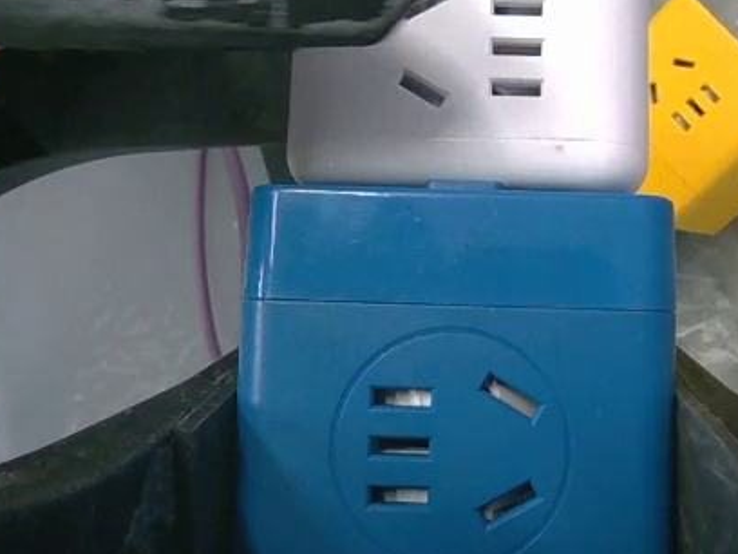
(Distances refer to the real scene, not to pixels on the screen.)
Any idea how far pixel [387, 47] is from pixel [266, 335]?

4.6 centimeters

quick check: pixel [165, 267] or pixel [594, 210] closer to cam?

pixel [594, 210]

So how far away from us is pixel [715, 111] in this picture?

23.7 centimeters

